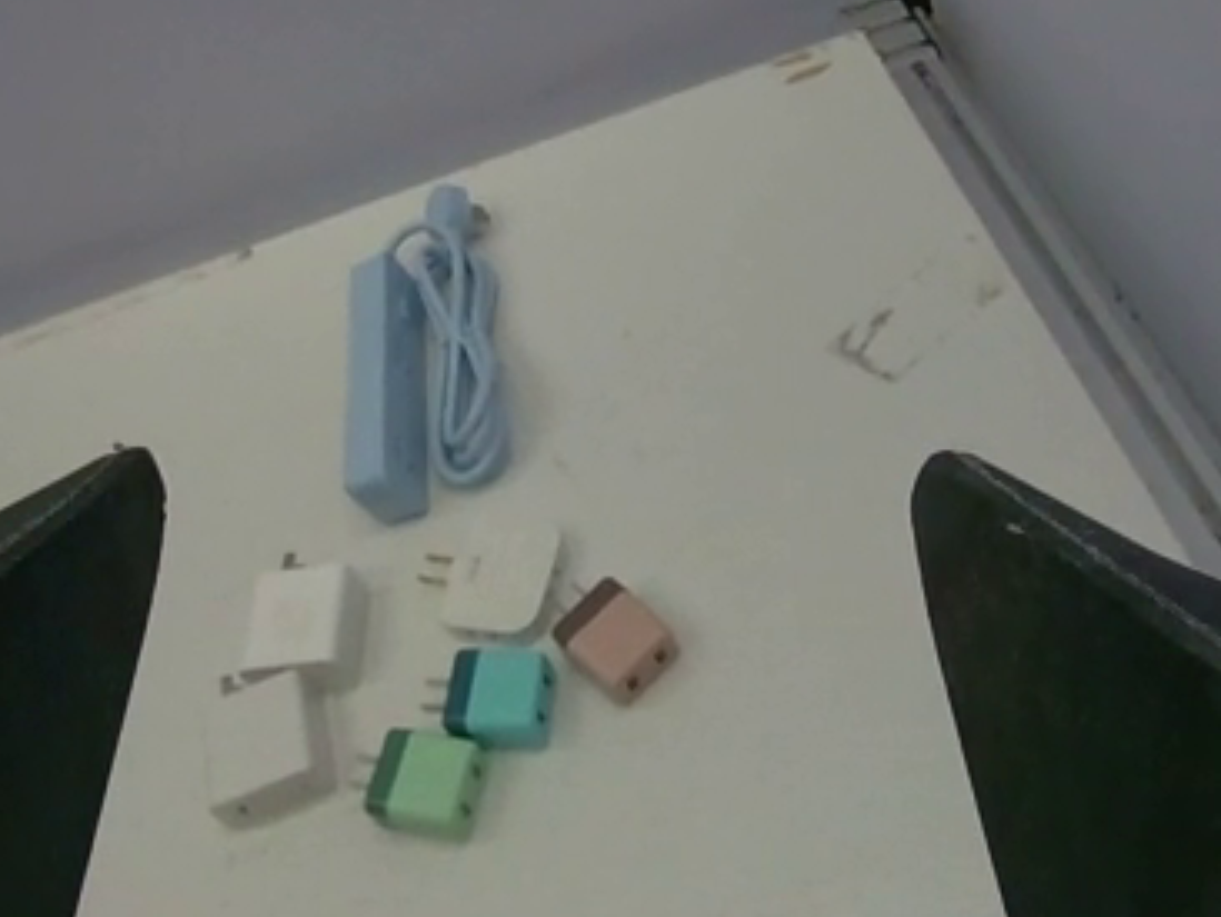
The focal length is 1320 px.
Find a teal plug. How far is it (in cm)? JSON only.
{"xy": [502, 688], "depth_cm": 60.4}
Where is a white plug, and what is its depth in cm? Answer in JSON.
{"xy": [271, 758], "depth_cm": 61.6}
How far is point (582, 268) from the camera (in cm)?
80.5
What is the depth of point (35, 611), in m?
0.115
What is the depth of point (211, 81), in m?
0.852
